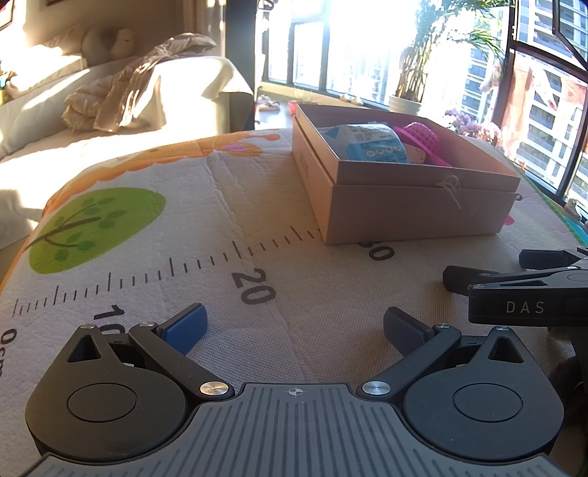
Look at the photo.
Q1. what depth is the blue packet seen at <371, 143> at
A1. 0.26 m

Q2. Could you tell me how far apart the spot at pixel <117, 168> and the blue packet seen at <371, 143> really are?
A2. 0.32 m

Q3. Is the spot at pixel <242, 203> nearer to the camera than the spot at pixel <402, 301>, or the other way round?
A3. the spot at pixel <402, 301>

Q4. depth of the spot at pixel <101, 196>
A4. 0.25 m

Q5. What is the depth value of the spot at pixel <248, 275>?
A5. 0.18 m

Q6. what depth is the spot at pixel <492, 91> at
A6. 1.42 m

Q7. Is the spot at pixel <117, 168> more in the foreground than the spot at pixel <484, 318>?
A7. no

